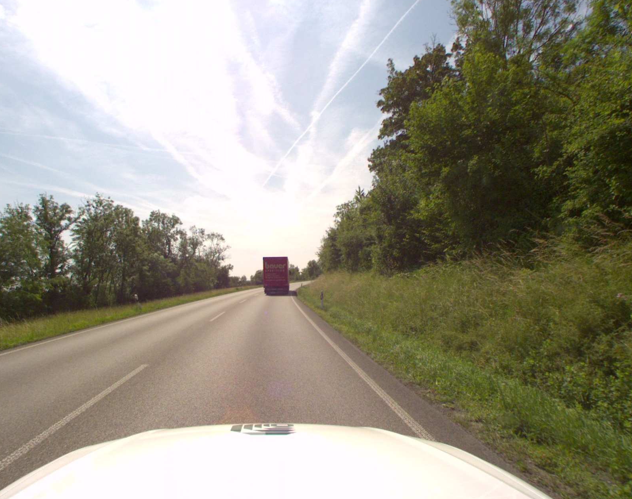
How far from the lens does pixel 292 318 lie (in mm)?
15380

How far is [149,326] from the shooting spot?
1274 cm

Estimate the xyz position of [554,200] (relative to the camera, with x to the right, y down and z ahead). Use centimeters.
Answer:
(547, -108, 1018)

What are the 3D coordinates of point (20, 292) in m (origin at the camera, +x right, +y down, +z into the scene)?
(-25.27, 3.55, 29.23)

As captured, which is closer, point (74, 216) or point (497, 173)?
point (497, 173)

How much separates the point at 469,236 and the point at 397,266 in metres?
7.64

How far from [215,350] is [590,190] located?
8566 millimetres

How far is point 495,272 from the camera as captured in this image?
31.7 ft

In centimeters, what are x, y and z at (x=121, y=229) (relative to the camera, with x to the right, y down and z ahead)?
(-2765, -286, 5117)

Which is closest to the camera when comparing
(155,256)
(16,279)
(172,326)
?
(172,326)

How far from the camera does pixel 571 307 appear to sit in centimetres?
642

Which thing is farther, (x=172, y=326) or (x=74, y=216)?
(x=74, y=216)

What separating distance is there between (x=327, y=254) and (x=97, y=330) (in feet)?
131

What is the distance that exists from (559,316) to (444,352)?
221 cm

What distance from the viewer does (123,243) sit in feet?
167

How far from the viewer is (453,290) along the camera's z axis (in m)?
11.0

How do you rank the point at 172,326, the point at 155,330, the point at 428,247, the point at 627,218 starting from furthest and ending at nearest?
the point at 428,247 → the point at 172,326 → the point at 155,330 → the point at 627,218

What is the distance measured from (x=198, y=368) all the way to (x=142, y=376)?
962mm

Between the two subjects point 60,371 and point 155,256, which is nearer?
point 60,371

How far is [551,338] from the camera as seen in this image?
6357mm

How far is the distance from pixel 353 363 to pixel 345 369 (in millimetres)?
559

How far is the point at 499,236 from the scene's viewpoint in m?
11.8

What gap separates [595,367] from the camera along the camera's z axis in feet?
18.2
